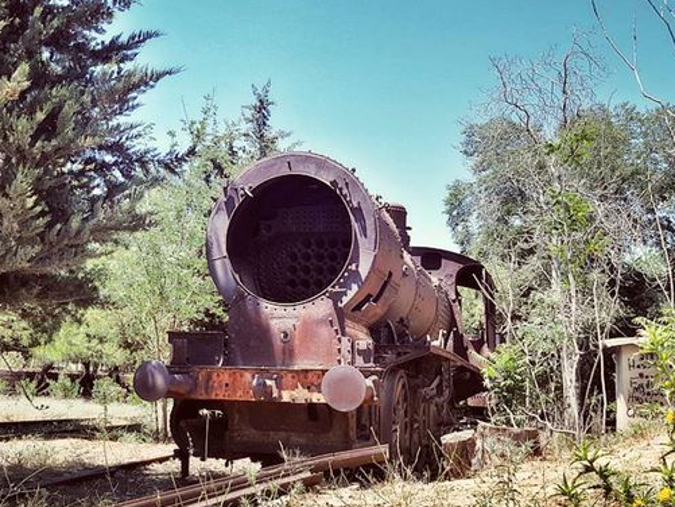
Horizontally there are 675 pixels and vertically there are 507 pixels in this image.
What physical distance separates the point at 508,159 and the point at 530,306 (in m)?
7.89

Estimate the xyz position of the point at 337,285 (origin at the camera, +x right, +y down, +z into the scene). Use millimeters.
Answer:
(-5, 299, 6812)

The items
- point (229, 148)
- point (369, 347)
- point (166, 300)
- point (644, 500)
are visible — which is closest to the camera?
point (644, 500)

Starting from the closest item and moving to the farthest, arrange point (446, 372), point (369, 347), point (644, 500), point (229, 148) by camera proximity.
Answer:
point (644, 500)
point (369, 347)
point (446, 372)
point (229, 148)

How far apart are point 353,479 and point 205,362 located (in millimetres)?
1873

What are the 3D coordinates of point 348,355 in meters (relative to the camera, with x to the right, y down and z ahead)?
(0.09, 0.92, 6.57)

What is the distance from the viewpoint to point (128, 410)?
18.7m

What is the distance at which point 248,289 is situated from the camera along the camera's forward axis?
23.6ft

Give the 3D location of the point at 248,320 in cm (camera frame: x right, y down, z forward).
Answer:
(-88, 66, 708)

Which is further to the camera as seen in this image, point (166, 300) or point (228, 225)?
point (166, 300)

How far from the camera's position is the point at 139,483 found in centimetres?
796

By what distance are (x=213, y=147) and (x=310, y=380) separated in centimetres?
882

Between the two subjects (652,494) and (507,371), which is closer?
(652,494)

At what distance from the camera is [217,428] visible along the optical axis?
7292 millimetres

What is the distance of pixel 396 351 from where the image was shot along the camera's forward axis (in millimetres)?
7159

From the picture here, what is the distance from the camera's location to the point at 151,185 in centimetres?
780

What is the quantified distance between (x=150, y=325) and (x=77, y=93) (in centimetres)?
666

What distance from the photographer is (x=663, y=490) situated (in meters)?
2.58

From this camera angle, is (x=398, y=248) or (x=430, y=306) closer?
(x=398, y=248)

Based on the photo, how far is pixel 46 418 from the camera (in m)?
15.1

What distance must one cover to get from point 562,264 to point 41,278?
8.33m

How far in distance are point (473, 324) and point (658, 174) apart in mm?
8474

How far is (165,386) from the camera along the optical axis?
20.9ft
